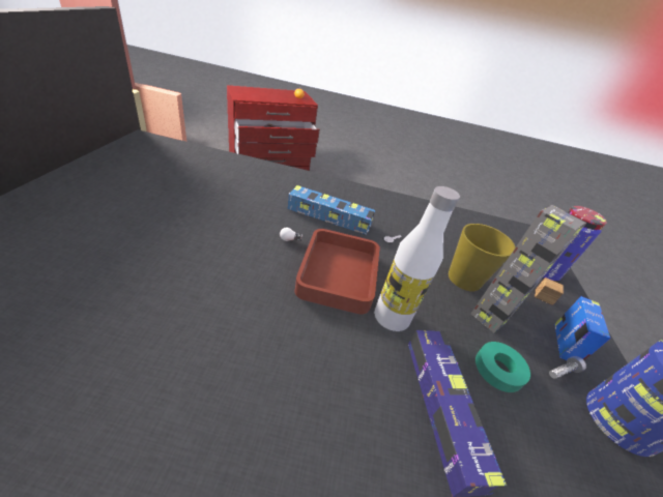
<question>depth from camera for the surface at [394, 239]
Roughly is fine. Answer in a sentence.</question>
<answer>It's about 69cm away.</answer>
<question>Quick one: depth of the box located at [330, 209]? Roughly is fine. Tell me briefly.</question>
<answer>Approximately 68cm.</answer>
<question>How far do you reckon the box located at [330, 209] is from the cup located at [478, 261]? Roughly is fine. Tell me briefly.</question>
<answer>Roughly 30cm in a straight line.</answer>
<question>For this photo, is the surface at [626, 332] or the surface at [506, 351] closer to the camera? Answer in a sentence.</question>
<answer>The nearer one is the surface at [506, 351].</answer>
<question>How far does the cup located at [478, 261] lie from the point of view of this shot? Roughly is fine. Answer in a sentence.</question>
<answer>The depth is 56cm.</answer>
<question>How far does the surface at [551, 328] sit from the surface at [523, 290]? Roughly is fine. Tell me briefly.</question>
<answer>Around 16cm, point to point.</answer>
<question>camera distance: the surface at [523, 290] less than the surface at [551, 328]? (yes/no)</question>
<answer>Yes</answer>
